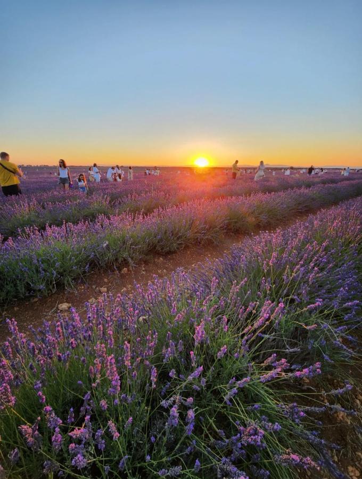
For pixel (x=315, y=353) and the pink lavender flower at (x=295, y=461), whose distance to the camera is larger?
A. the pink lavender flower at (x=295, y=461)
B. pixel (x=315, y=353)
B
Let me check the distance from the pink lavender flower at (x=295, y=461) to pixel (x=103, y=399).
A. 0.168 m
B. 1.124 m
C. 0.316 m
D. 0.596 m
C
From where this photo was taken, how far away is pixel (x=230, y=368)?
A. 1.646 m
B. 0.899 m
C. 0.491 m
C
How far is pixel (x=27, y=399) from where the picture was taken?
A. 0.136 m
B. 0.464 m
C. 0.251 m
B
Depth estimate for pixel (x=103, y=399), please.
A. 0.096 m
B. 0.453 m
C. 0.209 m
D. 0.982 m
B
